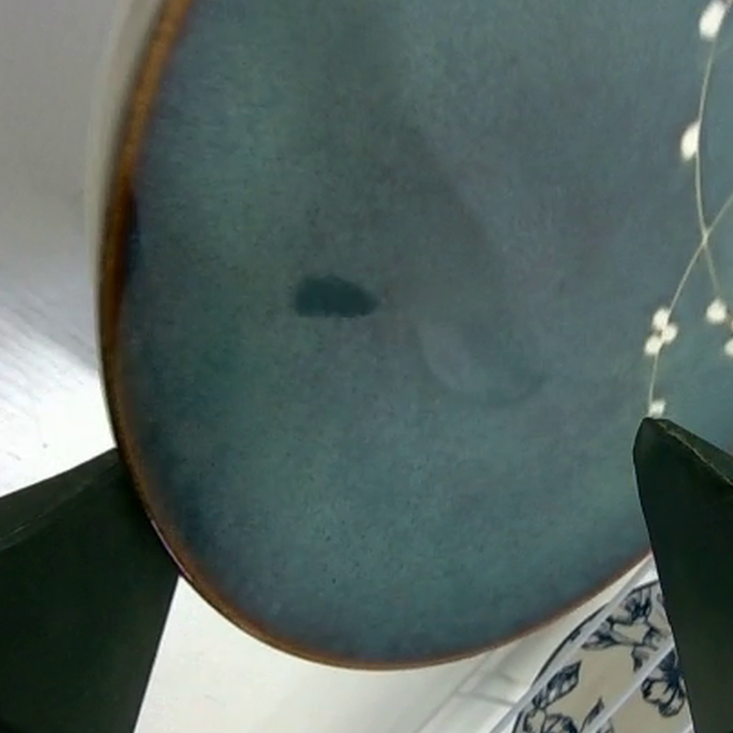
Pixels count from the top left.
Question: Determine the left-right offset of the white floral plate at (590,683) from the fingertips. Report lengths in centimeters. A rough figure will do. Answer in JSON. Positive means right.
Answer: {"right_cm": 7}

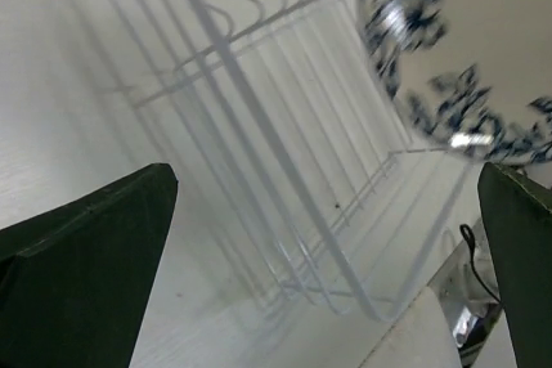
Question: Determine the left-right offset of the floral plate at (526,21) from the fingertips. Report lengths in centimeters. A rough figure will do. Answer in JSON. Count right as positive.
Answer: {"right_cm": 11}

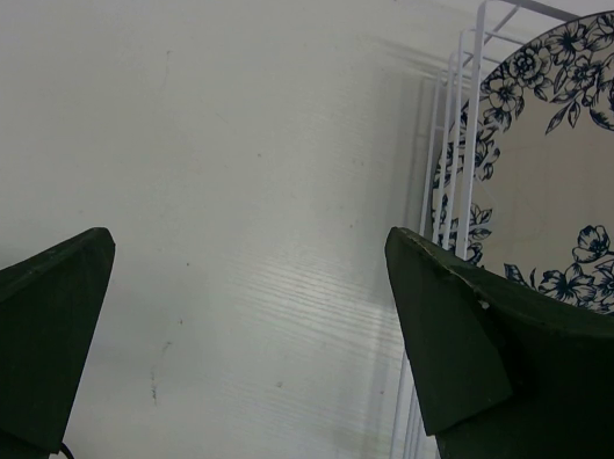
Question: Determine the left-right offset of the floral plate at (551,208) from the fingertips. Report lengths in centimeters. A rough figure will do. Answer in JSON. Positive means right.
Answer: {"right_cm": 20}

